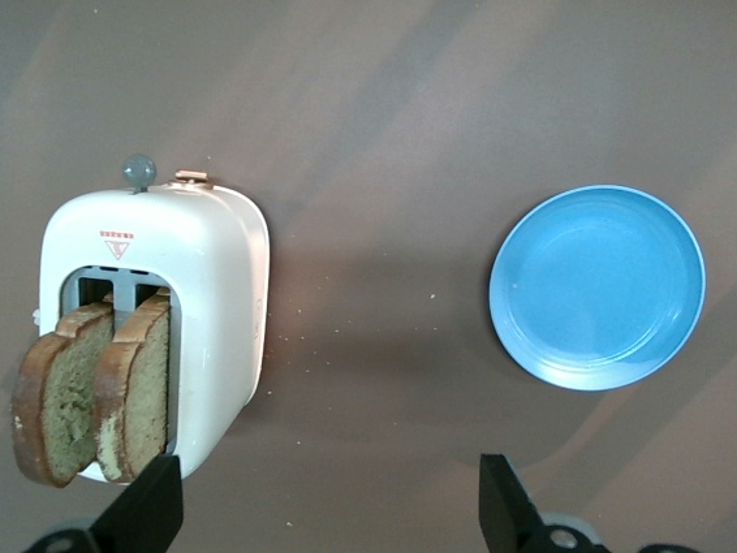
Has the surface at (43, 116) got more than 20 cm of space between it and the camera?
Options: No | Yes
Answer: Yes
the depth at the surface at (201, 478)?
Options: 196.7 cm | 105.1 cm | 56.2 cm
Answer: 56.2 cm
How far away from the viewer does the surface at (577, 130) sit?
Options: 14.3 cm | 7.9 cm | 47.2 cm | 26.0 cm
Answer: 47.2 cm
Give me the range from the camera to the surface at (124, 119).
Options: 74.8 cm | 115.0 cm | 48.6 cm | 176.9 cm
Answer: 48.6 cm
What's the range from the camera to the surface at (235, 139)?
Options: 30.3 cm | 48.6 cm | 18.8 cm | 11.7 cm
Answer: 48.6 cm
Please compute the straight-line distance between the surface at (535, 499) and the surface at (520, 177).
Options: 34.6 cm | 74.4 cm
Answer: 34.6 cm
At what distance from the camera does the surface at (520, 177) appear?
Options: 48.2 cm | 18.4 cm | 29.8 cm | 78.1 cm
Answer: 48.2 cm
